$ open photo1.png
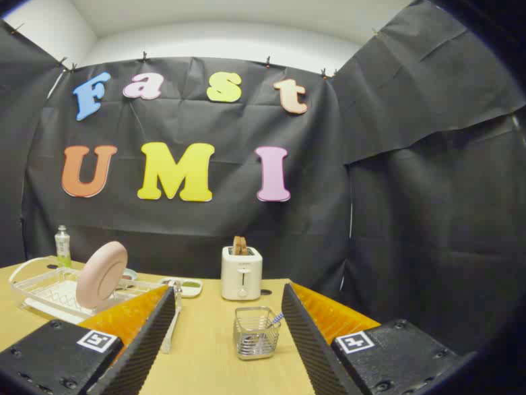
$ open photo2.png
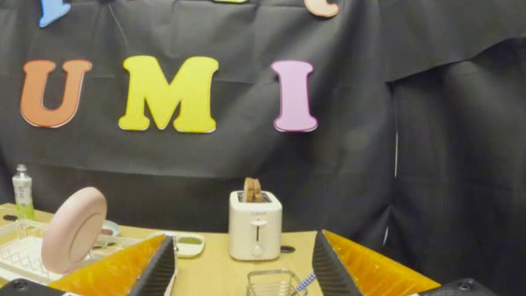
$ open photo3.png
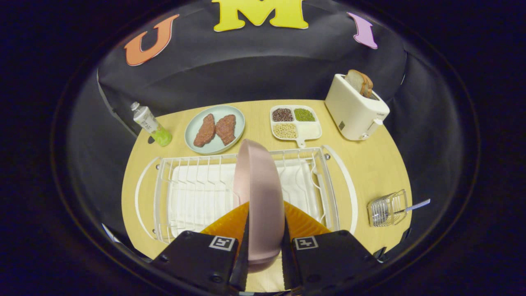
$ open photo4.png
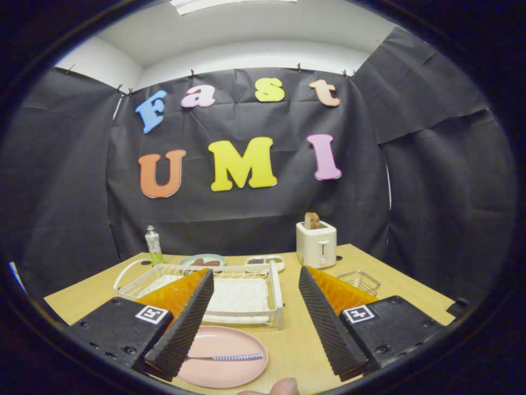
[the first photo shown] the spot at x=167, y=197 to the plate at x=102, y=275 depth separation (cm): 59.4
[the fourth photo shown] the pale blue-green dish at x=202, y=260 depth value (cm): 71.6
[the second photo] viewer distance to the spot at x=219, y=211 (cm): 96.6
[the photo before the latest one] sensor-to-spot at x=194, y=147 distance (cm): 38.3
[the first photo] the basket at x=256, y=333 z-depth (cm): 29.0
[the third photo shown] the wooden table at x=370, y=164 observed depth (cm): 34.3
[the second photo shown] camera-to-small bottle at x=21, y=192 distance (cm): 55.9
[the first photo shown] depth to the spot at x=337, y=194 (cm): 109.8
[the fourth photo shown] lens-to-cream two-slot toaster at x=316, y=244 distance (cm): 58.1
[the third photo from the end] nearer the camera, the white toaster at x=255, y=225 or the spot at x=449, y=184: white toaster at x=255, y=225
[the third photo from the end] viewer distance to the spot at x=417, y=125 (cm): 94.2
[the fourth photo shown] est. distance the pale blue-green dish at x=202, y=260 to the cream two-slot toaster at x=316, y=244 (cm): 49.5
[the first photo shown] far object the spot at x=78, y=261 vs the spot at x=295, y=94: spot at x=295, y=94
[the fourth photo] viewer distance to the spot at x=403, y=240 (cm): 77.6
